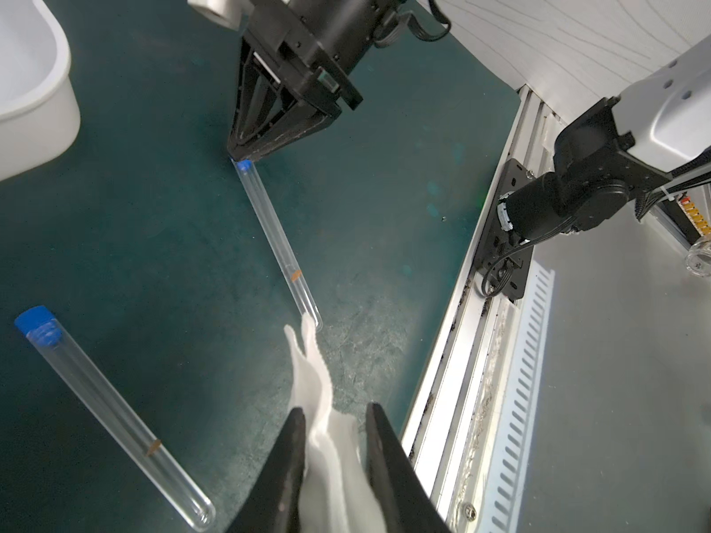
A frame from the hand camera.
In the photo, does the small blue cap at pixel x=31, y=323 appear to the left of the hand?

yes

tcp to the white tub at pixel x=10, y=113 along the approach axis, how far
Give it in centimeters. Just the number.

11.1

what depth is the small blue cap at pixel x=31, y=323 at
Give it in centimeters. Just the number.

17.5

What's the lateral misalignment of the white tub relative to the jaws in centimeters? Just the number. Use signs: + is right.

-17.2

